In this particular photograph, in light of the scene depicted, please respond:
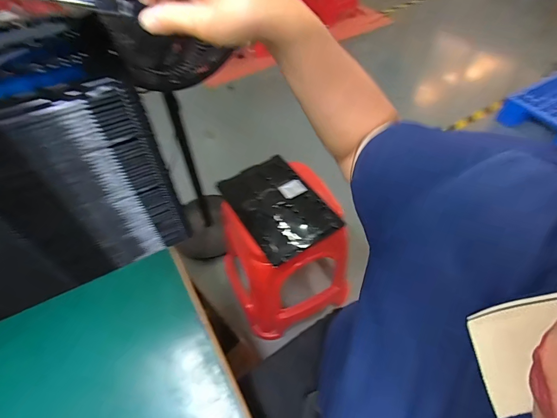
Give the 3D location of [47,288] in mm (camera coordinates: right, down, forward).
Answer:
(-333, 115, 460)

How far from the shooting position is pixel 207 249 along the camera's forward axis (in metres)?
1.330

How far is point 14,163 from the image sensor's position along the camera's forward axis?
329 millimetres

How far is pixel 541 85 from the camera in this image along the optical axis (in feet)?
5.629

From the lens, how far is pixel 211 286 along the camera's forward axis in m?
1.260

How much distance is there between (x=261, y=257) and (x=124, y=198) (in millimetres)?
445

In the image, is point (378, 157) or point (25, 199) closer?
point (378, 157)

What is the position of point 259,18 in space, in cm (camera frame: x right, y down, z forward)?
(-1.5, -15.0, 25.2)

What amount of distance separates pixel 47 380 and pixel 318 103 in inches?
18.29

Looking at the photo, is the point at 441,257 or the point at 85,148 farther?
the point at 85,148

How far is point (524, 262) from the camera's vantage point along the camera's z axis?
168 mm

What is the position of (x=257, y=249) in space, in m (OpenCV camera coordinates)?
(-0.053, 0.104, 0.818)

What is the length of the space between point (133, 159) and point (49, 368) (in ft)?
0.938

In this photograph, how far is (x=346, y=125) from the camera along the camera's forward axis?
1.172 feet

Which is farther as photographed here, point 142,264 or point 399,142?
point 142,264

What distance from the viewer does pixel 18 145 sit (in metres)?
0.319

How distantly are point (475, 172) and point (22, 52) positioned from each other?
46.5 cm

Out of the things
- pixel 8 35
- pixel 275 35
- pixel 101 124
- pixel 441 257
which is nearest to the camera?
pixel 441 257

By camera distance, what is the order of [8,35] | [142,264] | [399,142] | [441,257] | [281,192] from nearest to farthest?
[441,257], [399,142], [8,35], [142,264], [281,192]

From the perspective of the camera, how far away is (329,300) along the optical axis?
1099mm

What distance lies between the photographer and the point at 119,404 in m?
0.402

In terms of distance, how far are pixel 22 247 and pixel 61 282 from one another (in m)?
0.092

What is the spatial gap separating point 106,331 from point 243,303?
677 mm
